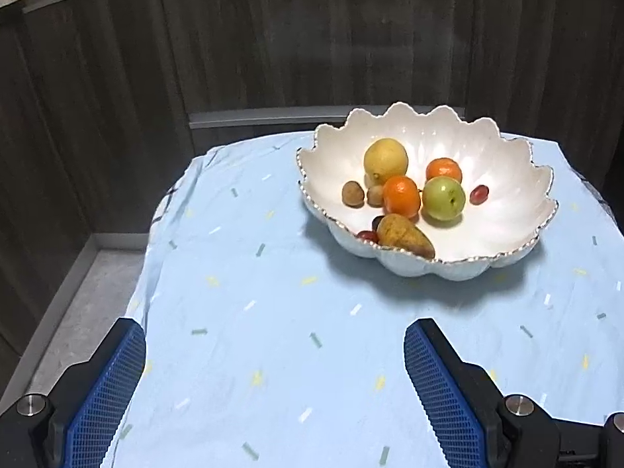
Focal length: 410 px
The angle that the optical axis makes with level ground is 42°.
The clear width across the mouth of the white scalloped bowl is 268 millimetres.
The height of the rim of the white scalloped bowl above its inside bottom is 60 millimetres.
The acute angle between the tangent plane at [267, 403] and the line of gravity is 90°.
